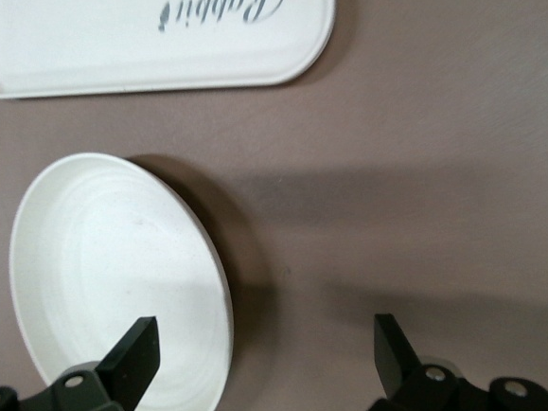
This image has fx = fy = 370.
Q: How far to the left or right of where the gripper is pointing is the plate at 111,251?
A: 120 millimeters left
Q: After going 50 millimeters forward, am I still short of the plate at 111,251? Return a boolean.
A: True
